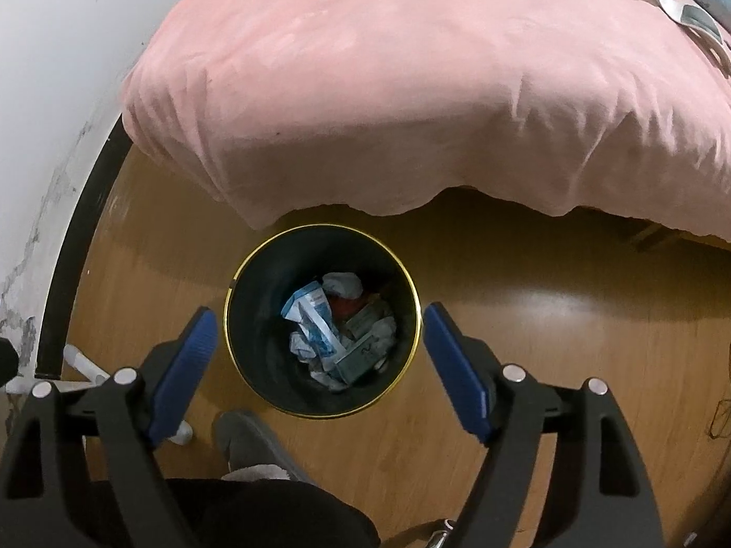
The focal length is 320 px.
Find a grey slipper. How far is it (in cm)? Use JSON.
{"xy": [245, 441], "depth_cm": 50.1}
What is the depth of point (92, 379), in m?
0.647
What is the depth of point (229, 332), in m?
0.384
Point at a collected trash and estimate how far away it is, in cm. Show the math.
Position in the image: (344, 337)
Endpoints: (294, 355), (386, 302)
Size in the image = √((386 - 294)² + (355 - 302)²) = 106 px
Physical size ≈ 18.2 cm
Distance = focal length · physical size / size in the image = 320 · 18.2 / 106 = 54.9 cm
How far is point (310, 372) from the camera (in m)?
0.528
